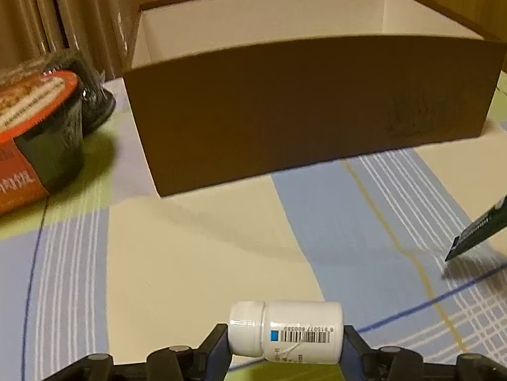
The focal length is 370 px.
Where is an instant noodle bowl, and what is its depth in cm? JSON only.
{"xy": [10, 150], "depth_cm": 23.5}
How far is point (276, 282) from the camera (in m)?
0.248
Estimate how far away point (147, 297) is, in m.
0.241
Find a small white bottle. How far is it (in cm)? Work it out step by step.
Location: (275, 330)
Endpoints: (228, 329), (342, 333)
Apparent size = sqrt((342 - 228)^2 + (333 - 329)^2) = 114 px
True size ≈ 4.5 cm
Distance = focal length * true size / apparent size = 370 * 4.5 / 114 = 14.6 cm
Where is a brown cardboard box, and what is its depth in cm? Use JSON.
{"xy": [248, 80], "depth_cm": 24.6}
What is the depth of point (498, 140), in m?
0.358
